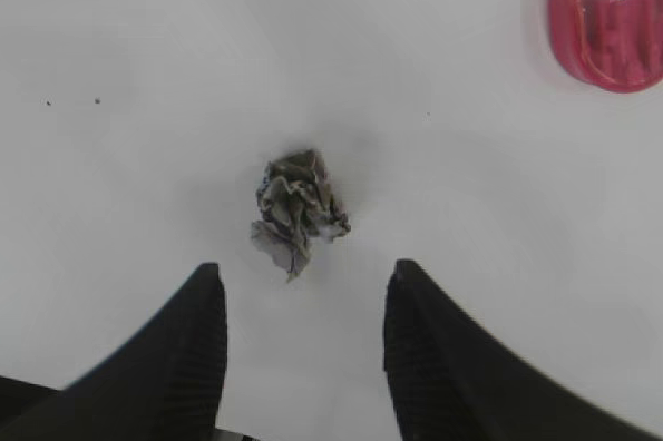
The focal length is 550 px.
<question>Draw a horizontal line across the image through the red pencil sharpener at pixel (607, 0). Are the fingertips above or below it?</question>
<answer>Below</answer>
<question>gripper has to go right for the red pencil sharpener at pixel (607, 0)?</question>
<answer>Yes</answer>
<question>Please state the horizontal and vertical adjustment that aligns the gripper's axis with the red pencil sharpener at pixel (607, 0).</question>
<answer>Right: 9.1 cm, up: 4.9 cm</answer>
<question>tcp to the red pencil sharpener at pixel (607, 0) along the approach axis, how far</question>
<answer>Around 6.6 cm</answer>
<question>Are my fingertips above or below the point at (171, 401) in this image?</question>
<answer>Above</answer>
